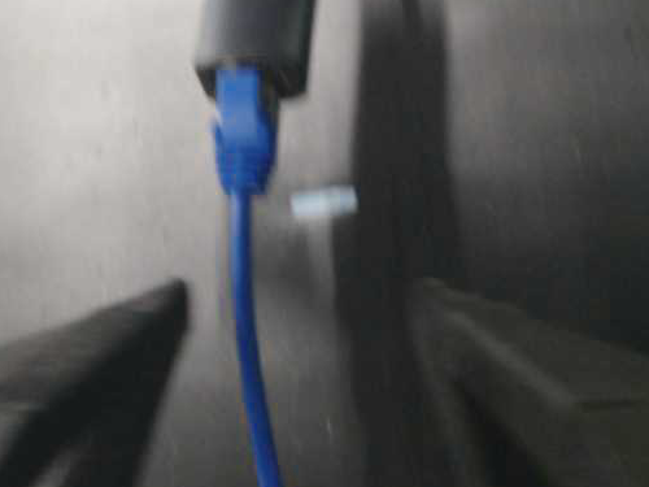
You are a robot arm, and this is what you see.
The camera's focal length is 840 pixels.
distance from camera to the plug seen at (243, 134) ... 179 mm
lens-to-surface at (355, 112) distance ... 249 mm
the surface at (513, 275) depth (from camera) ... 224 mm
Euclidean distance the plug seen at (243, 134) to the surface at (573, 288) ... 98 mm
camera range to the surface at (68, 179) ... 250 mm
